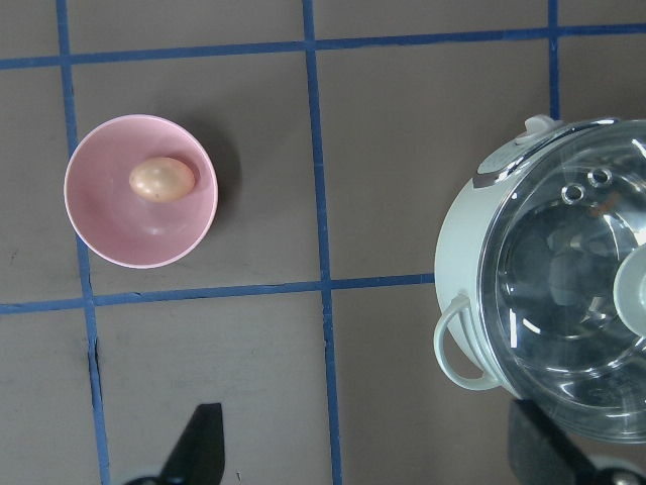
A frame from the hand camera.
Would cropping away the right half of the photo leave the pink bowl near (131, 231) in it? yes
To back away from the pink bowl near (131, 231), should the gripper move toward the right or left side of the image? right
